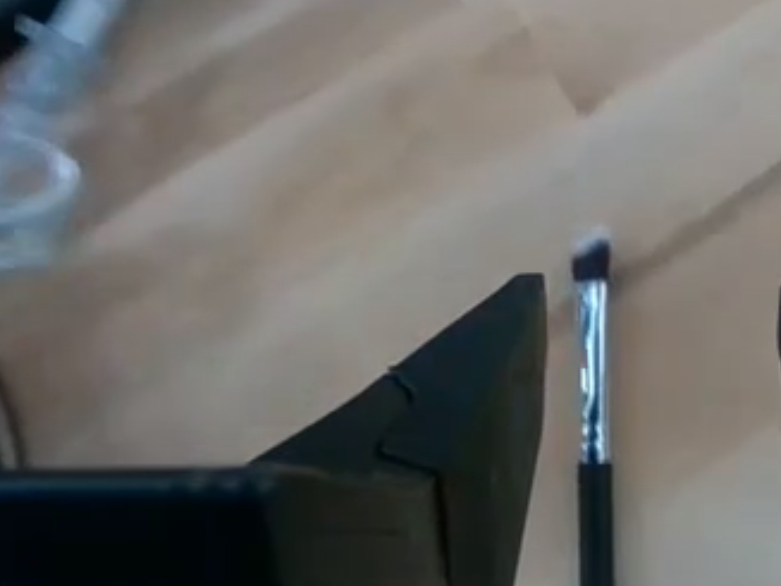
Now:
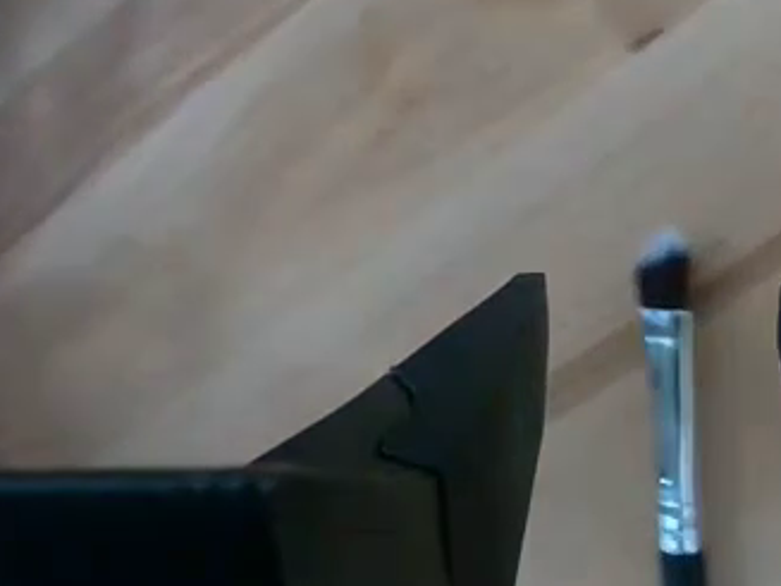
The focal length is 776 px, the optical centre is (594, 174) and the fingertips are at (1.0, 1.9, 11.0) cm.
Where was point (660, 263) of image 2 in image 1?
[591, 250]
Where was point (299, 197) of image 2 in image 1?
[325, 202]
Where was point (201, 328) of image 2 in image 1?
[235, 297]
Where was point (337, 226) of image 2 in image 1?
[352, 223]
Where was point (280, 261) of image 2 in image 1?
[305, 248]
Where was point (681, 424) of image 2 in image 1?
[601, 371]
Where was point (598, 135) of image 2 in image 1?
[552, 163]
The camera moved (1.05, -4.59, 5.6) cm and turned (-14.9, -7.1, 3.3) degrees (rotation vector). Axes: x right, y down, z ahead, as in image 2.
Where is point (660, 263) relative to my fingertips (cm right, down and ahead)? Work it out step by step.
Match in image 1: (591, 250)
Lens distortion: small
Without the rotation = (591, 250) rotated by (14.9, 7.1, -3.3) degrees = (687, 44)
Shift in y = 44 - 263 = -219 px
Pixels from centre = 44 - 174 = -130 px
Depth = (focal length · move down - pixels from centre · move ahead) / shift = (776 · (-4.59) - (-130) · 5.6) / (-219) = (-3561.84 - (-728)) / (-219) = -2833.84 / (-219) = 12.9 cm
Right of the camera = (x - centre x) · depth / focal length = (660 - 594) · 12.9 / 776 = 1.1 cm
Down from the camera = (y - centre y) · depth / focal length = (263 - 174) · 12.9 / 776 = 1.5 cm
Offset = (right, down, depth) - fingertips = (1.1, 1.5, 12.9) - (1.0, 1.9, 11.0) = (0.1, -0.4, 1.9) cm
Is that point where the fingertips would close? no
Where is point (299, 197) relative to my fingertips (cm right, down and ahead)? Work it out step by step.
Match in image 1: (325, 202)
Lens distortion: small
Without the rotation = (325, 202) rotated by (14.9, 7.1, -3.3) degrees = (421, 12)
Shift in y = 12 - 197 = -185 px
Pixels from centre = 12 - 174 = -162 px
Depth = (focal length · move down - pixels from centre · move ahead) / shift = (776 · (-4.59) - (-162) · 5.6) / (-185) = (-3561.84 - (-907.2)) / (-185) = -2654.64 / (-185) = 14.3 cm
Right of the camera = (x - centre x) · depth / focal length = (299 - 594) · 14.3 / 776 = -5.4 cm
Down from the camera = (y - centre y) · depth / focal length = (197 - 174) · 14.3 / 776 = 0.4 cm
Offset = (right, down, depth) - fingertips = (-5.4, 0.4, 14.3) - (1.0, 1.9, 11.0) = (-6.4, -1.5, 3.3) cm
Is that point where the fingertips would close? no
